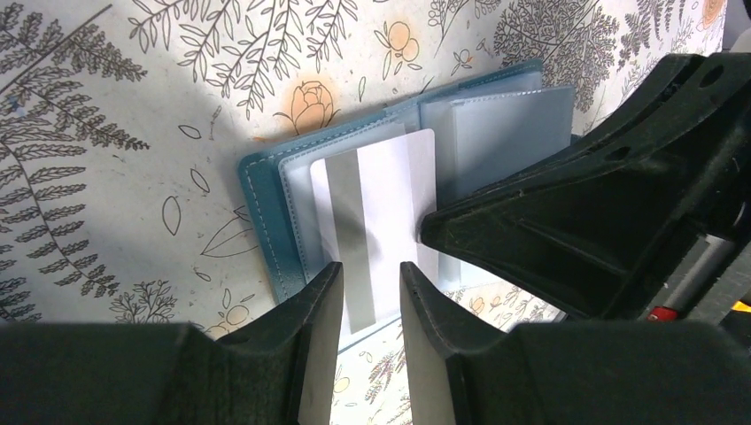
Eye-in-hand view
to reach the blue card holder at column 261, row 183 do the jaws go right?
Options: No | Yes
No

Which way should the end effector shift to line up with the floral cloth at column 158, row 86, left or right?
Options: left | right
left

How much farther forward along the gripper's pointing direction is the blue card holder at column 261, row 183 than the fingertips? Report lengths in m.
0.008 meters

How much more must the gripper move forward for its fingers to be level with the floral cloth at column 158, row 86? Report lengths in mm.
11 millimeters

